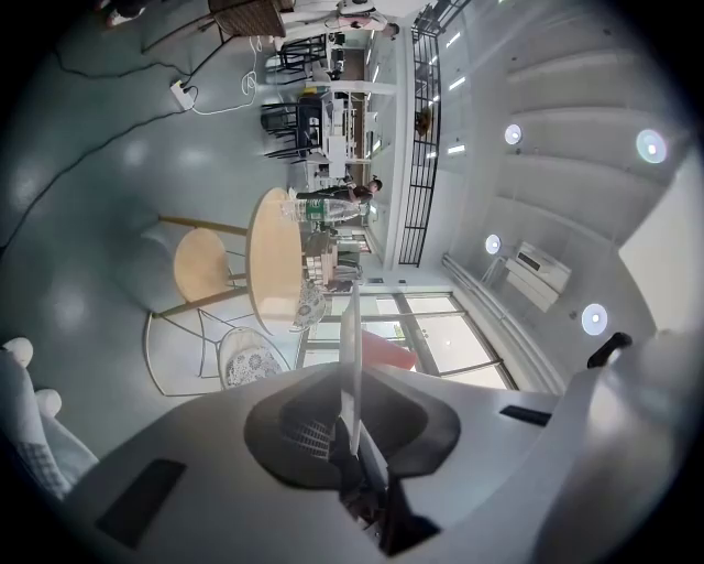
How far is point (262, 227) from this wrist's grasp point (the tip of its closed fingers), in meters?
0.452

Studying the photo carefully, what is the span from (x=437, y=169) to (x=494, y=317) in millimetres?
4151

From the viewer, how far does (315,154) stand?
1.663 meters

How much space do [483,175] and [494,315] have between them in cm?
378.7

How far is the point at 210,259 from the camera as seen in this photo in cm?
68.2

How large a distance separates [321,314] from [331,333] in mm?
2449

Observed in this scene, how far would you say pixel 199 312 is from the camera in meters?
0.835

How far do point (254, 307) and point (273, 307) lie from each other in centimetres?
11.8

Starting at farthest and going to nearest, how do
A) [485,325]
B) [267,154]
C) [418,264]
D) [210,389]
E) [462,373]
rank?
[418,264] → [485,325] → [462,373] → [267,154] → [210,389]

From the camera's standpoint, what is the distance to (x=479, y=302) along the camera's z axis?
3.652 meters

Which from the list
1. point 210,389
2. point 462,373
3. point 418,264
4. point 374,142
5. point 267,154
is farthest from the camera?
point 418,264

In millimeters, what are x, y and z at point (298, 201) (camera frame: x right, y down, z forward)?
(-189, -303, 567)

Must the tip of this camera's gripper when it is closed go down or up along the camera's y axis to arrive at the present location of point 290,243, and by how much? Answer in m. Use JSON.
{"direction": "up", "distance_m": 0.226}

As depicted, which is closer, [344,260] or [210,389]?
[210,389]

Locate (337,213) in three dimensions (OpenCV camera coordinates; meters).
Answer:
(-0.046, -0.256, 0.583)

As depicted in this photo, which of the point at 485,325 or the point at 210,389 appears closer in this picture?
the point at 210,389

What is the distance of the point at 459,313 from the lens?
12.484ft

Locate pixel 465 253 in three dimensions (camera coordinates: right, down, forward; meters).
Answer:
(3.739, -0.926, 4.676)

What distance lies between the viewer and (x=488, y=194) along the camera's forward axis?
142.18 inches

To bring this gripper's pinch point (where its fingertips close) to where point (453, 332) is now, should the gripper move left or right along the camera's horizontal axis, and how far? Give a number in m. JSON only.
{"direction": "right", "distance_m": 2.401}

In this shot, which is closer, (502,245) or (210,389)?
(210,389)

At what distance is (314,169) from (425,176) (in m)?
3.129

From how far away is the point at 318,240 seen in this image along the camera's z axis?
149.73 inches

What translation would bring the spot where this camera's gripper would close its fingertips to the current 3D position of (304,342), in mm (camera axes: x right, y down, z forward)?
(-964, 1197, 3209)

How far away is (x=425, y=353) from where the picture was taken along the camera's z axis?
296.3cm

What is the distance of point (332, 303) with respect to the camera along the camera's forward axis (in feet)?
13.505

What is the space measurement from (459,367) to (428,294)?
7.056 ft
